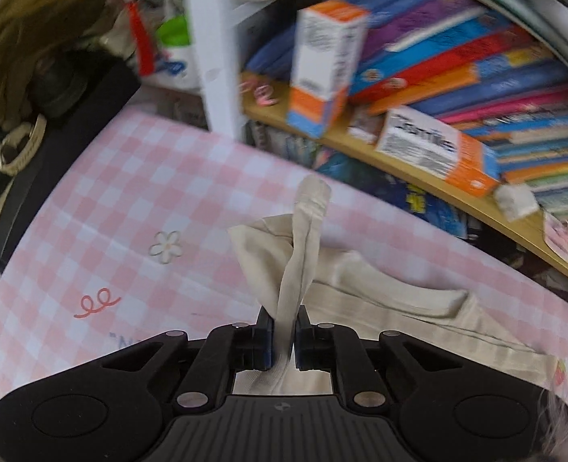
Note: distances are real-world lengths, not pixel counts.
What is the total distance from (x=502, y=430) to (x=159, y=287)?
11.57 inches

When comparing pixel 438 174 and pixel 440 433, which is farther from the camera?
pixel 438 174

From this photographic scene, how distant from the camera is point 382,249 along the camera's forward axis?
12.16 inches

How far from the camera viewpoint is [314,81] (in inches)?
9.67

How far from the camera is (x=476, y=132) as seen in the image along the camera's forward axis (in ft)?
0.907

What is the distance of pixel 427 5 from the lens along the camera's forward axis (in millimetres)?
191

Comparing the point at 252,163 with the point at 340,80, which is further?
the point at 252,163

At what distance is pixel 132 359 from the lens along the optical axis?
6.7 centimetres

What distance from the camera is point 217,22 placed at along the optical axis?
0.211 m

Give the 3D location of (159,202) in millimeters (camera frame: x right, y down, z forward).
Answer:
(-139, -32, 318)

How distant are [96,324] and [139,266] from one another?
7.8cm

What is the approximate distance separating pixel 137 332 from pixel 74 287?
9.6 centimetres

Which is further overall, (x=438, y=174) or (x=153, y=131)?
(x=153, y=131)

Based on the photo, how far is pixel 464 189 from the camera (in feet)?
0.968

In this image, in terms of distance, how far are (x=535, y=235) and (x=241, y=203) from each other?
370mm

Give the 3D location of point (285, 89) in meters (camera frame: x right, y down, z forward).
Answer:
(0.002, -0.172, 0.339)

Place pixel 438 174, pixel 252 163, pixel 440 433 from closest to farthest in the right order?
pixel 440 433
pixel 438 174
pixel 252 163

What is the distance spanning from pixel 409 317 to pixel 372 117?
0.219 m

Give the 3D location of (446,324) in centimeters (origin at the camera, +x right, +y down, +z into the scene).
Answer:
(16.9, 9.6, 27.1)

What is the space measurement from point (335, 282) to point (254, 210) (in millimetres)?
114

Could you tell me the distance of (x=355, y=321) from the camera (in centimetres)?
26.7

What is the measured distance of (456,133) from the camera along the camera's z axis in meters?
0.285

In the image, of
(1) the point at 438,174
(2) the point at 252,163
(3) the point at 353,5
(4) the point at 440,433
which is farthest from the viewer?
(2) the point at 252,163
